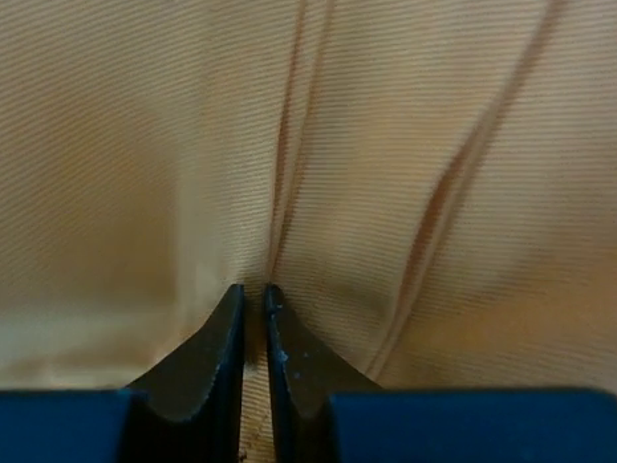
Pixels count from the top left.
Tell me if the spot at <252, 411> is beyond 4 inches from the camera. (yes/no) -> yes
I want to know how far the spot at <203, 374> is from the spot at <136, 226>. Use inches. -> 2.8 inches
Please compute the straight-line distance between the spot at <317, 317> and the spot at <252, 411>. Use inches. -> 1.3 inches
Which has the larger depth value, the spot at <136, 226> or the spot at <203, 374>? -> the spot at <136, 226>
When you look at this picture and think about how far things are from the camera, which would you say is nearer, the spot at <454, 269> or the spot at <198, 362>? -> the spot at <198, 362>
